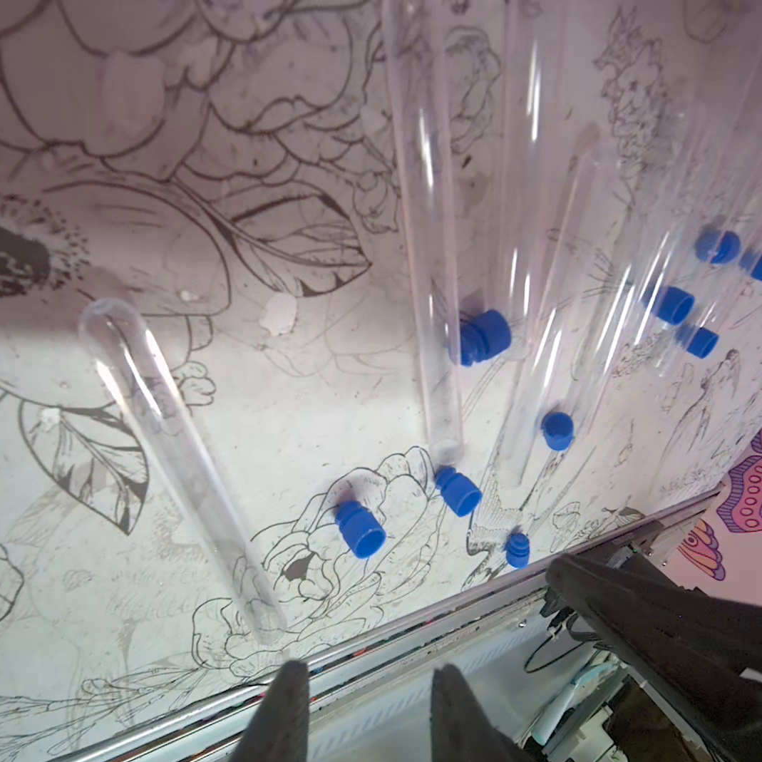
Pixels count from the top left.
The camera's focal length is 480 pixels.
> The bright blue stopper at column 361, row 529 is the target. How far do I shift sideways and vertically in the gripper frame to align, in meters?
0.005 to the left, 0.035 down
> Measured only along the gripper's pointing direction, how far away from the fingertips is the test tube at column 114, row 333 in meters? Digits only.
0.048
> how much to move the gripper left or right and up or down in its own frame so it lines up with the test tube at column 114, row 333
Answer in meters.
0.062 to the left, 0.053 up
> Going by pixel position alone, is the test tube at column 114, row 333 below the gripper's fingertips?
no
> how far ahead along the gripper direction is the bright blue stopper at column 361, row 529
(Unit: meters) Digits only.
0.090
